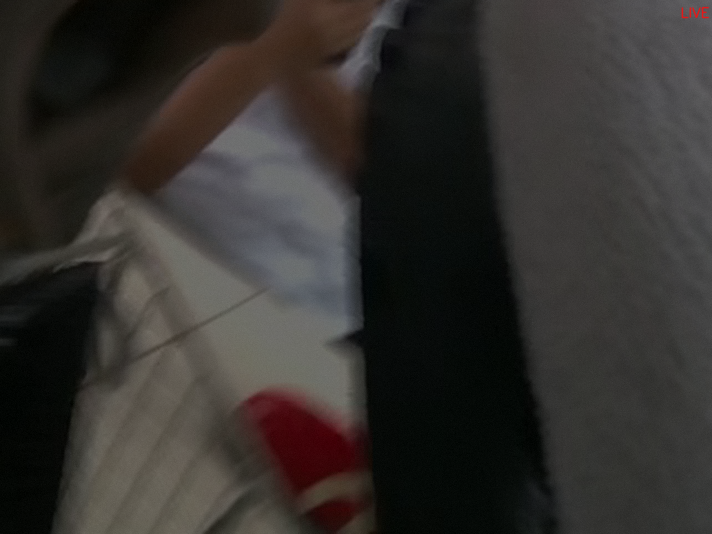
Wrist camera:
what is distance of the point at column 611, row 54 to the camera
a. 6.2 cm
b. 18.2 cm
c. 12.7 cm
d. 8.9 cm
a
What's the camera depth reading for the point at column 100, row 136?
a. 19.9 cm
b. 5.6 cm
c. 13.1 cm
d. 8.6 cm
a
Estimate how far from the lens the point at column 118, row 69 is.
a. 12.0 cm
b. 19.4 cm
b
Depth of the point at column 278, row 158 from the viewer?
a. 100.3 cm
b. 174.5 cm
a
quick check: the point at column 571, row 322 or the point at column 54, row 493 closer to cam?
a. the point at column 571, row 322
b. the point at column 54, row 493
a
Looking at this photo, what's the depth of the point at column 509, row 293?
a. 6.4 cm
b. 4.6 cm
a
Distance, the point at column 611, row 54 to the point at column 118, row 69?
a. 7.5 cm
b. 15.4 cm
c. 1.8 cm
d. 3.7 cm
b
